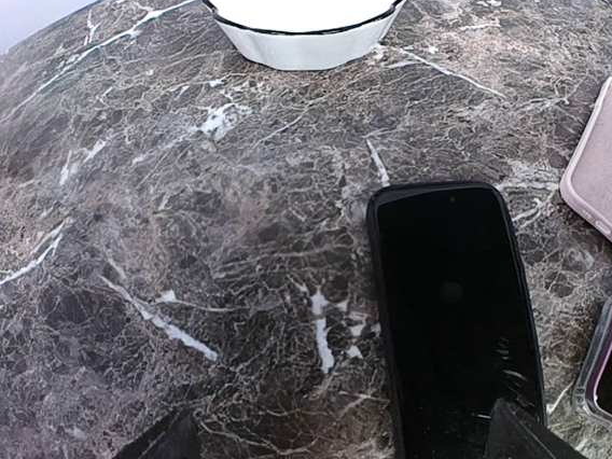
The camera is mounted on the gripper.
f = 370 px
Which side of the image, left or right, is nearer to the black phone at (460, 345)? right
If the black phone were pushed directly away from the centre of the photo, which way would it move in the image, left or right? right
